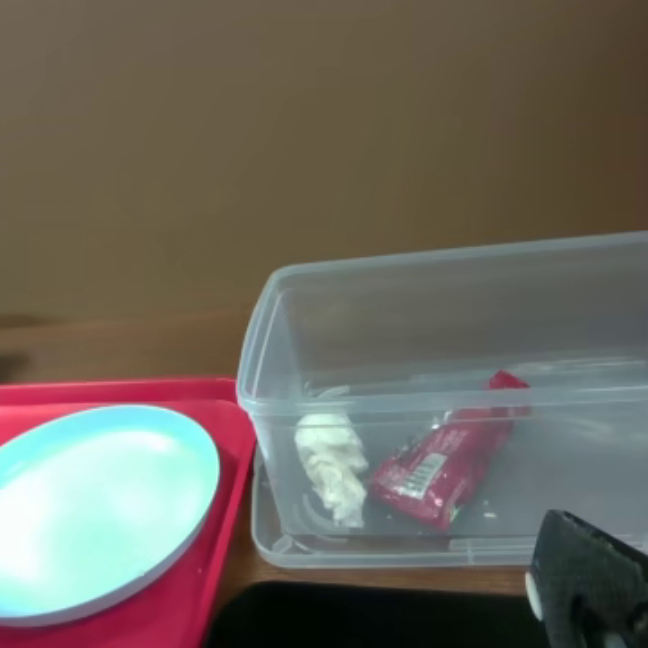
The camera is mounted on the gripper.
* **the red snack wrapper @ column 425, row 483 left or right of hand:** right
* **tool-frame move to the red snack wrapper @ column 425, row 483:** 3.3 inches right, 4.8 inches down and 6.2 inches forward
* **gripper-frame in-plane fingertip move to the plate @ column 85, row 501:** 4.4 inches left and 7.7 inches down
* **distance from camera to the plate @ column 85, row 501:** 15.1 inches
